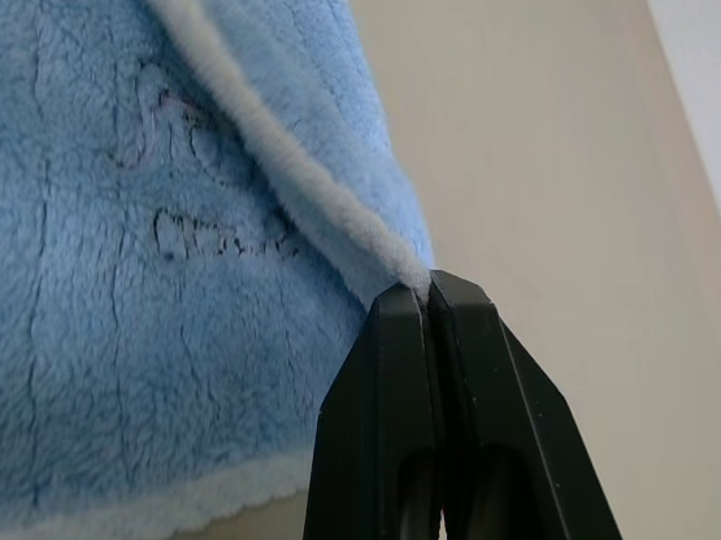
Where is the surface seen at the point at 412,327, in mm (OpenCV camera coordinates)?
(7, 8, 73)

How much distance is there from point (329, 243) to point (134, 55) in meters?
0.050

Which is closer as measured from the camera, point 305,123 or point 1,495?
point 1,495

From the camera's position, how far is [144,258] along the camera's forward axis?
0.088 meters

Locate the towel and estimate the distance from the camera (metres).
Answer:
(159, 317), 0.087 metres

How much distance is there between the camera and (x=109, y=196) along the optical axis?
8.8 centimetres

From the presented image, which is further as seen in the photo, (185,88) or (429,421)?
(185,88)

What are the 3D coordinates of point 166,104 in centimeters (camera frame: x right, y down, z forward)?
(-3.6, -3.1, 9.6)

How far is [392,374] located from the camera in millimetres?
65

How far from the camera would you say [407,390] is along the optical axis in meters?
0.064

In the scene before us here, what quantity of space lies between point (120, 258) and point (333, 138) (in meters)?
0.047

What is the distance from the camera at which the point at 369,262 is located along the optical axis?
0.297ft

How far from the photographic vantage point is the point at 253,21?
0.345 feet

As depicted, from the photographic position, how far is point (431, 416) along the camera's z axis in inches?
2.48

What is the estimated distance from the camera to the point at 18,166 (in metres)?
0.081

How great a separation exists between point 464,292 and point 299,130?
4.6 centimetres
